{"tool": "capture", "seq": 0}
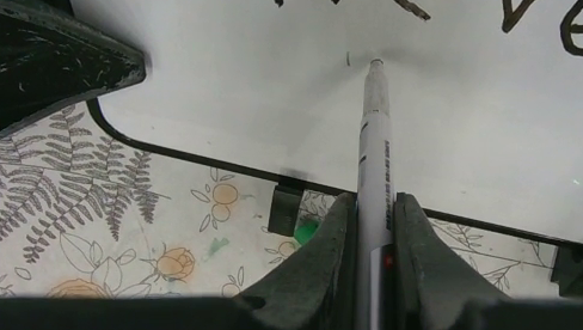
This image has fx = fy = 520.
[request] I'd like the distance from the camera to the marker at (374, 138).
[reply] Around 14.8 centimeters
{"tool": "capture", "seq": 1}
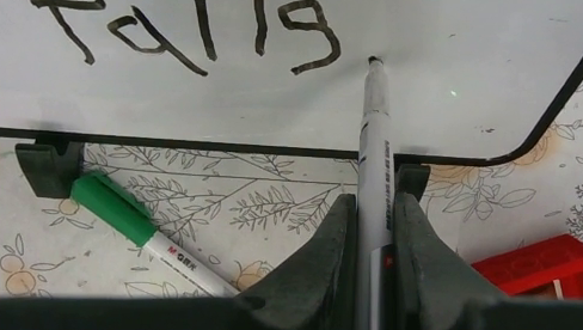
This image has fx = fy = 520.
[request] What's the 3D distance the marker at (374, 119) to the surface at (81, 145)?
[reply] Around 15.0 centimeters
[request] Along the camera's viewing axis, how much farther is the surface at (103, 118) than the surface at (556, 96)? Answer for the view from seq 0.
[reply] Around 7.6 centimeters
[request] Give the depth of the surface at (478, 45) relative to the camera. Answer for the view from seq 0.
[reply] Around 16.7 centimeters
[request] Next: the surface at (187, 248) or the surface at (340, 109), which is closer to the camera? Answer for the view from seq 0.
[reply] The surface at (340, 109)
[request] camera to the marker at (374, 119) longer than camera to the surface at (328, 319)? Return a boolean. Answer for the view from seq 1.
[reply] True
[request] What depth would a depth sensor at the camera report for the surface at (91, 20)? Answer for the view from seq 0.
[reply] Around 20.5 centimeters
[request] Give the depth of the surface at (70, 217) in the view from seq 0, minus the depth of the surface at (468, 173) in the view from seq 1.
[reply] 3.8 centimeters
